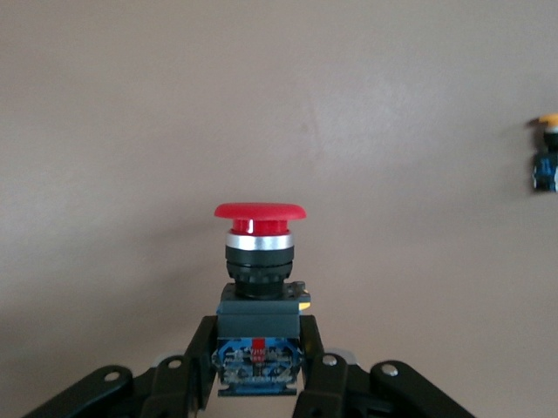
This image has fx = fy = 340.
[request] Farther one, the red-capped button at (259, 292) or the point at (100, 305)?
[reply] The point at (100, 305)
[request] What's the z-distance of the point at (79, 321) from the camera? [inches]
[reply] 13.9 inches
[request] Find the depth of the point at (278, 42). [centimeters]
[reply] 33.1 centimeters
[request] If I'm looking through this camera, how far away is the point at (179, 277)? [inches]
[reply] 13.9 inches
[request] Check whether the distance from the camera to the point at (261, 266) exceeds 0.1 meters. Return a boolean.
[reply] True
